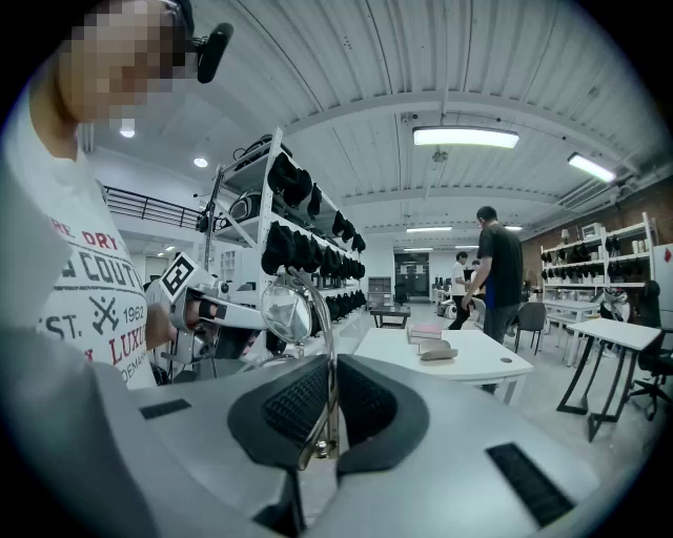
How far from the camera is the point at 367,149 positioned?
1861 millimetres

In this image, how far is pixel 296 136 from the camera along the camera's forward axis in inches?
55.34

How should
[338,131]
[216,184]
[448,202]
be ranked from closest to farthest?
1. [216,184]
2. [338,131]
3. [448,202]

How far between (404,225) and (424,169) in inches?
98.82

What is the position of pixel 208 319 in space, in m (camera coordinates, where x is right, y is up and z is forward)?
(-0.183, -0.065, 0.186)

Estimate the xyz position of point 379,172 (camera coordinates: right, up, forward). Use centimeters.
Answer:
(70.4, 170.8, 236.0)

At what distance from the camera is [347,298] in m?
1.662

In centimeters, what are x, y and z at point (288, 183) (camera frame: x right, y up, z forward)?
(-25.3, 47.4, 74.3)

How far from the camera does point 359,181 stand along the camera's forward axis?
2638 millimetres

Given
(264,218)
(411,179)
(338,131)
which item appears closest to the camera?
(264,218)

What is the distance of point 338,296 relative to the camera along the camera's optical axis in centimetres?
151.2

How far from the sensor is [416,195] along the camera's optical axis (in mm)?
2721

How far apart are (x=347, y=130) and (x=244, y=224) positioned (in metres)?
1.788

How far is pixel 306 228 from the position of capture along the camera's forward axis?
1361 mm

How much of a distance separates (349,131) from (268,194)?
168.8 centimetres

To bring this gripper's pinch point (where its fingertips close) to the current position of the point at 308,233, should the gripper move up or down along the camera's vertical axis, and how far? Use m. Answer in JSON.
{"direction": "up", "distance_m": 0.323}

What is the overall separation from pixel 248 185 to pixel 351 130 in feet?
4.804

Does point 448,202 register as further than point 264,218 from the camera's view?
Yes

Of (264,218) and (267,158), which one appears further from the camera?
(267,158)

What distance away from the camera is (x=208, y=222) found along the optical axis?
0.899 m

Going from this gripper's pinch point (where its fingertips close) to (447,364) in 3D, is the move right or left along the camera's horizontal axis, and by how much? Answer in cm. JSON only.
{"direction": "right", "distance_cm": 47.7}

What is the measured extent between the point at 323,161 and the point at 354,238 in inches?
51.40

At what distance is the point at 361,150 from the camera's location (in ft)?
6.192

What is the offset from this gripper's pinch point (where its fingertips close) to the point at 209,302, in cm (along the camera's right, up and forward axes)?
(-17.5, 1.3, 8.3)

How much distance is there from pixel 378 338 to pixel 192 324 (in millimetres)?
926

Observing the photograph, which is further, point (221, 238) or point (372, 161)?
point (372, 161)

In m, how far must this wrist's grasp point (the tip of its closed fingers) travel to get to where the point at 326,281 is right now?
1.603
